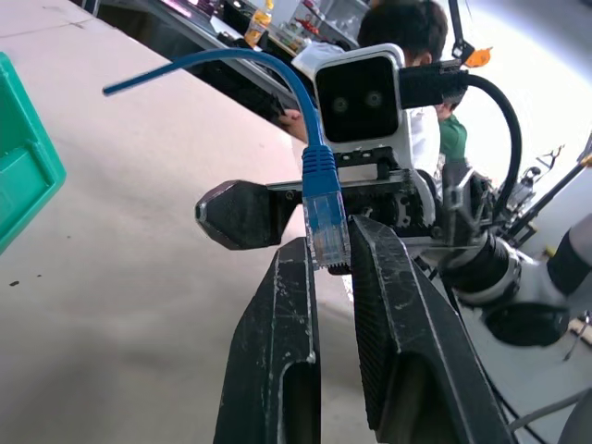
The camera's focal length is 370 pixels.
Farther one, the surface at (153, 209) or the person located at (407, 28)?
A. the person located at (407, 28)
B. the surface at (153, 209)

A. the person located at (407, 28)

